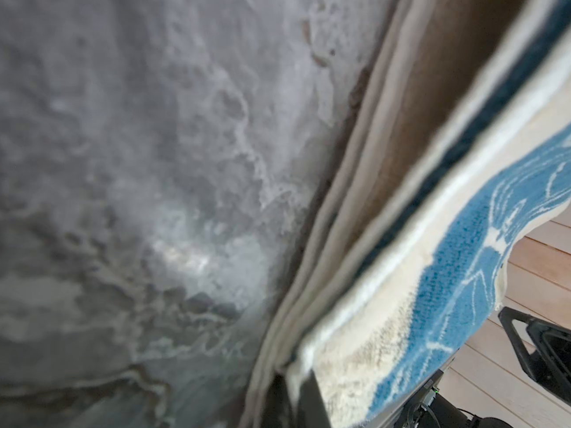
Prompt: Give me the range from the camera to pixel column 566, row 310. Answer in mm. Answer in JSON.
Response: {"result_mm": 605}

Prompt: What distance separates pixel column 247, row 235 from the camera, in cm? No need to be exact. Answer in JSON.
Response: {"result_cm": 6}

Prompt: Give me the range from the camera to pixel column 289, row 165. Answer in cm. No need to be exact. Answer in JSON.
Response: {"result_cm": 6}

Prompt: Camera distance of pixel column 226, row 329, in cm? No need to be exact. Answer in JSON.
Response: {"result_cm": 7}

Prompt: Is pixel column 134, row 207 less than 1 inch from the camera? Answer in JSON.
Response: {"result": false}

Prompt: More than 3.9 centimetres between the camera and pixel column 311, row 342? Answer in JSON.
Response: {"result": true}

